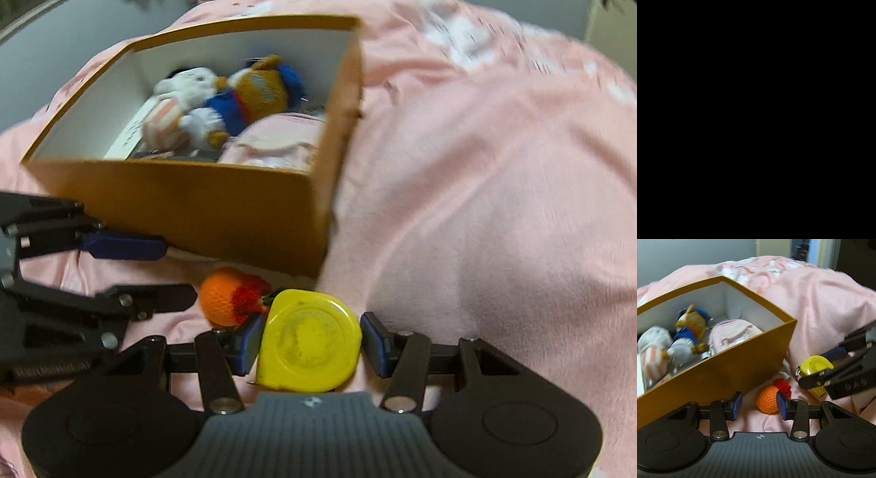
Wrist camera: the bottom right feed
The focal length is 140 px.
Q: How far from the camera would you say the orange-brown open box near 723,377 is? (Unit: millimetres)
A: 147 millimetres
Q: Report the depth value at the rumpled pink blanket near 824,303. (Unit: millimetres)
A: 202 millimetres
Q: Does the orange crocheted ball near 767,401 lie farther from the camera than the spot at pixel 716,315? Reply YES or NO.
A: NO
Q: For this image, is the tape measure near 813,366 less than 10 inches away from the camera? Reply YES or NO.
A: YES
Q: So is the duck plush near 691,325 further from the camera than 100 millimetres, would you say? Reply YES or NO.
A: YES
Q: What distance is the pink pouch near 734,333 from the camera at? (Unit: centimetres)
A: 21.6 centimetres
